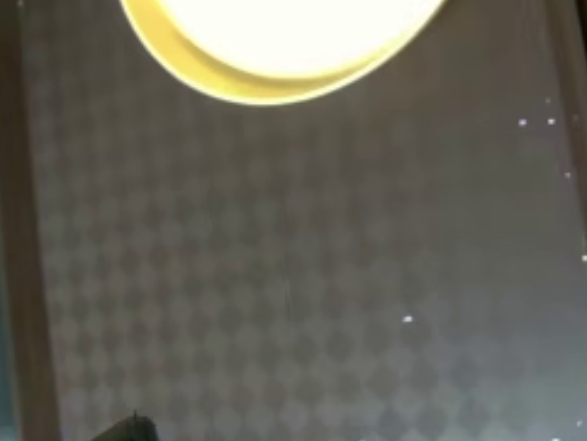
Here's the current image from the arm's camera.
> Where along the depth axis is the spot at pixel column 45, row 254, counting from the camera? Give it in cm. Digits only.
42.0
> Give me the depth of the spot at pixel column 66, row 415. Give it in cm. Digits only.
41.0
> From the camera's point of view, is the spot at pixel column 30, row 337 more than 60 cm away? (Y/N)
N
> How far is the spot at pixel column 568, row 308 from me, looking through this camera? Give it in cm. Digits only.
27.5
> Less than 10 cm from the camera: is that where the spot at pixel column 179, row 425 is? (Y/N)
N
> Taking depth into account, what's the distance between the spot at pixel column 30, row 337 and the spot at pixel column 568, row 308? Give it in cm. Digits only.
27.0
